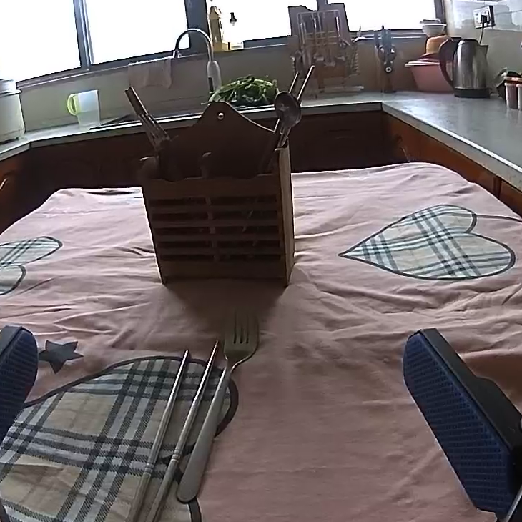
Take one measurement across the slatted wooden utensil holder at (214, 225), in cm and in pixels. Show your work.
True span ≈ 15.1 cm
Edge pixels: (153, 243), (292, 214)
Span in the image = sqrt((292 - 153)^2 + (243 - 214)^2) = 142 px
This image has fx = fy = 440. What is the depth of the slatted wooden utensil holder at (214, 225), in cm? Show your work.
Distance = focal length * true span / span in the image = 440 * 15.1 / 142 = 46.8 cm
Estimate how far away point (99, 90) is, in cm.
220.8
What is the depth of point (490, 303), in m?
0.327
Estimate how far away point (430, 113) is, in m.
1.108
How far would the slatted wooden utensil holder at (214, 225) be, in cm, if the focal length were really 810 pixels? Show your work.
Distance = focal length * true span / span in the image = 810 * 15.1 / 142 = 86.1 cm
